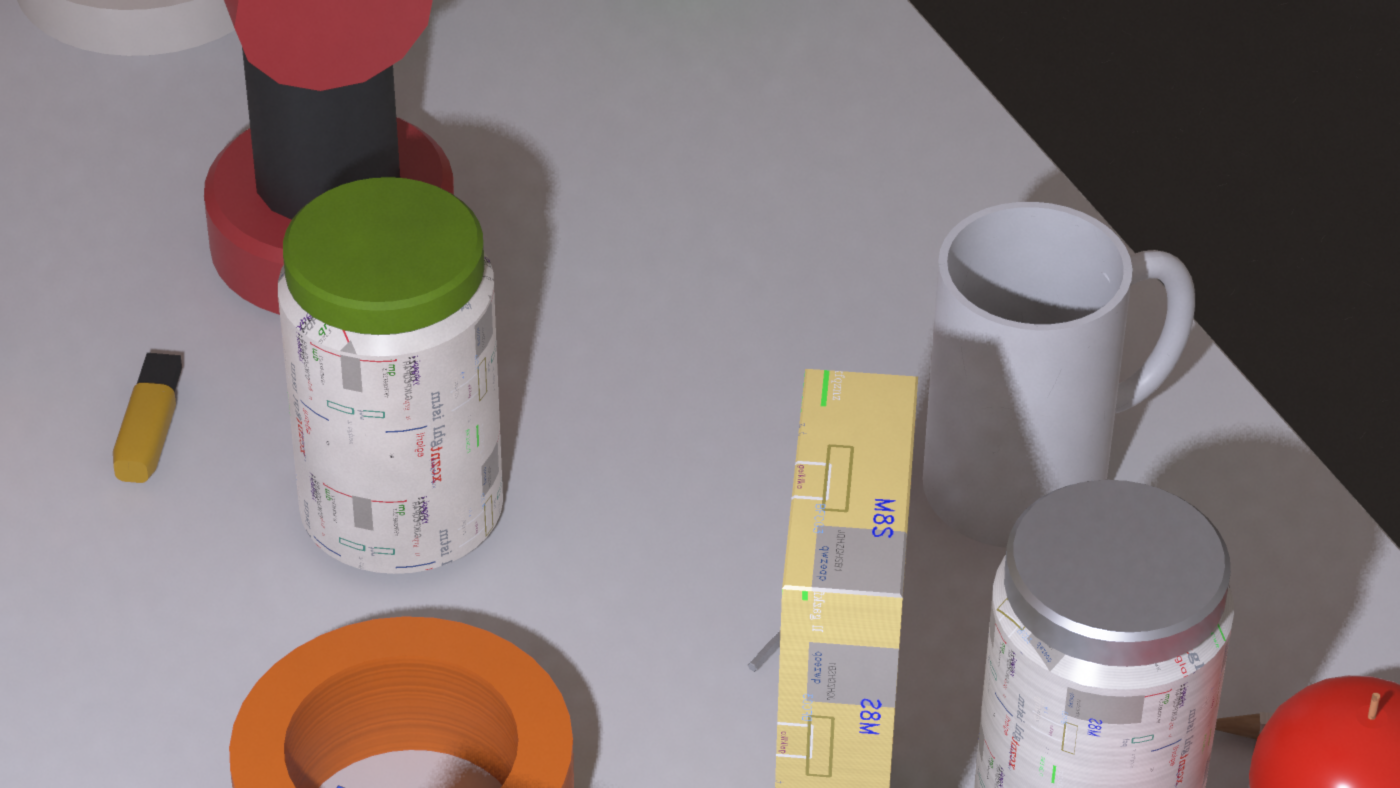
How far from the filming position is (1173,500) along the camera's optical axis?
3.630 feet

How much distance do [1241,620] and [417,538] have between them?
29.3 centimetres

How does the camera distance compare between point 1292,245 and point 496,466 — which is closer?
point 496,466

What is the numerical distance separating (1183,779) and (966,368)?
189 millimetres

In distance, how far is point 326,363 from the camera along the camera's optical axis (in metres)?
1.209

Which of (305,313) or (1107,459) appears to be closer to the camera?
(305,313)

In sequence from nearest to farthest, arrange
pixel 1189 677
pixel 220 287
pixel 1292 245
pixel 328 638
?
pixel 1189 677 → pixel 328 638 → pixel 220 287 → pixel 1292 245

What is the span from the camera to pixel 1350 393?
107.03 inches

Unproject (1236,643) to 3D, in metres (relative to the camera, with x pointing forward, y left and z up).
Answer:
(1.261, -0.189, -0.088)

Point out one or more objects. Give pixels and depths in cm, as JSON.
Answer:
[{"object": "plug", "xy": [147, 418], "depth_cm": 131.8}, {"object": "mug", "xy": [1034, 379], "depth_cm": 123.5}]

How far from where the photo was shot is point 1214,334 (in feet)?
9.071

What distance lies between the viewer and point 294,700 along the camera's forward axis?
1.174 m

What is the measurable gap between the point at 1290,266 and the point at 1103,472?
1.569m

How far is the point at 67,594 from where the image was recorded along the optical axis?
50.11 inches

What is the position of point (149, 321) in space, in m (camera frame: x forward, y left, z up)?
(1.377, 0.212, 0.028)

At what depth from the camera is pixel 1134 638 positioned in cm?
106.6

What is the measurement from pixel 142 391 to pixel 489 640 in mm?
209

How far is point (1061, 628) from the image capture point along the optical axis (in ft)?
3.514
